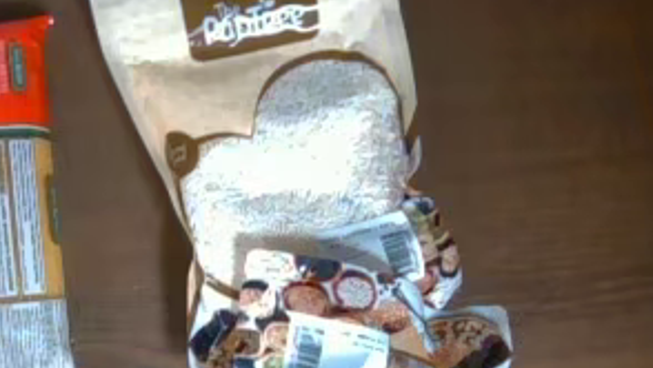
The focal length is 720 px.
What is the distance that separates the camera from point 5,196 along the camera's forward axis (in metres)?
0.321

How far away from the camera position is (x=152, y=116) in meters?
0.361

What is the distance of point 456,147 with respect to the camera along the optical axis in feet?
1.405

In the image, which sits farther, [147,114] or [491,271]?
[491,271]

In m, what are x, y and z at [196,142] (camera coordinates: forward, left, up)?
(0.357, 0.065, 0.020)

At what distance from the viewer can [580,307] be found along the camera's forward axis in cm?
43.6

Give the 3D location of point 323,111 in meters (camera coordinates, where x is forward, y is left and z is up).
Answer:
(0.377, 0.003, 0.036)

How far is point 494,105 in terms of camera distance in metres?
0.439

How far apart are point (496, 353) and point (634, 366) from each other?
109 millimetres

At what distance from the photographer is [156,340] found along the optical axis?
0.363m

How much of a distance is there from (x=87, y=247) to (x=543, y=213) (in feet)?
0.842

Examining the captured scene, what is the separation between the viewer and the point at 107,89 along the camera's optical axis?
14.75 inches

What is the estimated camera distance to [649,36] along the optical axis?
1.559 ft

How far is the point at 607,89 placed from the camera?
461 mm

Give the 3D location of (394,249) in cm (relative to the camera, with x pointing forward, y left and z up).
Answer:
(37.1, -3.2, -3.3)

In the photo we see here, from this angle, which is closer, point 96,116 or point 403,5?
point 96,116

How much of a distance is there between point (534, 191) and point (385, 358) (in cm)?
14.9

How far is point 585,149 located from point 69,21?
30.1cm

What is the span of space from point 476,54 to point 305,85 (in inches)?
4.47

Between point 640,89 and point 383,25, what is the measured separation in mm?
169

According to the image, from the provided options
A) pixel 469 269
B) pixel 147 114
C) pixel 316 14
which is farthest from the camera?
pixel 469 269

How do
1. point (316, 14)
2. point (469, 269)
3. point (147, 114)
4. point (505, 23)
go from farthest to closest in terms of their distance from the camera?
point (505, 23)
point (469, 269)
point (316, 14)
point (147, 114)

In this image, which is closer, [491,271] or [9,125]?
[9,125]
